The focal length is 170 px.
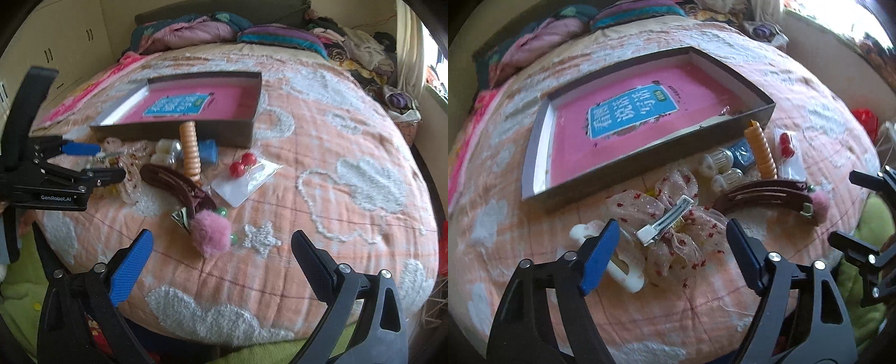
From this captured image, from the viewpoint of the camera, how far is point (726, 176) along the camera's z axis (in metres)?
0.150

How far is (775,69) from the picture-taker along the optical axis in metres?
0.290

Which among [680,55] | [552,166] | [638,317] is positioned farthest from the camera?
[680,55]

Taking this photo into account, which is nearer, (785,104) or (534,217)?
(534,217)

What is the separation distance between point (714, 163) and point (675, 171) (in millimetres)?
36

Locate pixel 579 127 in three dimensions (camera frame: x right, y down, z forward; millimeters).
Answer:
(-136, -74, 220)

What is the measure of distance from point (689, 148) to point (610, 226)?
0.353 feet

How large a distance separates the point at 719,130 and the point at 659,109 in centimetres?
9.8

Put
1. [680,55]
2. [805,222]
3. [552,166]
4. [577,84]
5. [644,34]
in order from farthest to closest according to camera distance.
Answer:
1. [644,34]
2. [680,55]
3. [577,84]
4. [552,166]
5. [805,222]

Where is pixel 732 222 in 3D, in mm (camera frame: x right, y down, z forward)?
(37, 27, 99)

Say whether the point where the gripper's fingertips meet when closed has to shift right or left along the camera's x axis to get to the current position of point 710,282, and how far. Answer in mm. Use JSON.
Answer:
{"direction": "right", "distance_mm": 33}

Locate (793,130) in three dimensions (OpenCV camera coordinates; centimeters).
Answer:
(17.9, -7.1, 19.9)

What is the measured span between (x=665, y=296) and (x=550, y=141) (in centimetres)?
25.4

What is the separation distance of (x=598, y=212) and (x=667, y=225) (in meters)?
0.083

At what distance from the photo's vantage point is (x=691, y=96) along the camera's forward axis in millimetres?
229

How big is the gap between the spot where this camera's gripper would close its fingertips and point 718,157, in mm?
74

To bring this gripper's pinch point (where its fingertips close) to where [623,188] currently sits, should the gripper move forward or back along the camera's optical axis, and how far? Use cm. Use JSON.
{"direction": "forward", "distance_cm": 4.0}

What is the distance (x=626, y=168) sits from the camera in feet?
0.504

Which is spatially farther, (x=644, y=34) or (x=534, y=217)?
(x=644, y=34)

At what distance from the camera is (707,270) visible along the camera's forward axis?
130 millimetres

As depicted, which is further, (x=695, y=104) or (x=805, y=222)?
(x=695, y=104)

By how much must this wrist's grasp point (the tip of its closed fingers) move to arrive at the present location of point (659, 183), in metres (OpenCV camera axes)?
(-0.010, -0.030, 0.017)

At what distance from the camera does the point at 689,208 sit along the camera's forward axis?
0.122 m

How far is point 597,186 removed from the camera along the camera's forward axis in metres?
0.159

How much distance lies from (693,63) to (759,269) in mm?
348

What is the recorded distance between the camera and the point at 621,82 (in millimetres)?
271

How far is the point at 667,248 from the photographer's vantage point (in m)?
0.110
